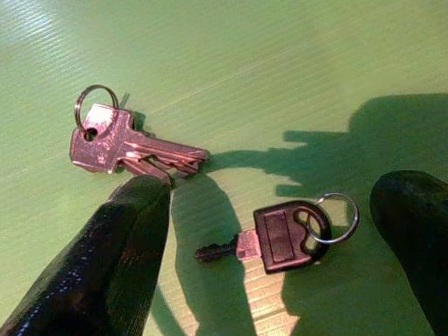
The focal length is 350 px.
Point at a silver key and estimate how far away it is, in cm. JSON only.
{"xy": [110, 145], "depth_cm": 12.2}
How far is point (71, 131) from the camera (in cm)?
13.5
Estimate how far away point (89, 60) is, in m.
0.141
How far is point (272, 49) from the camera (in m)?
0.127
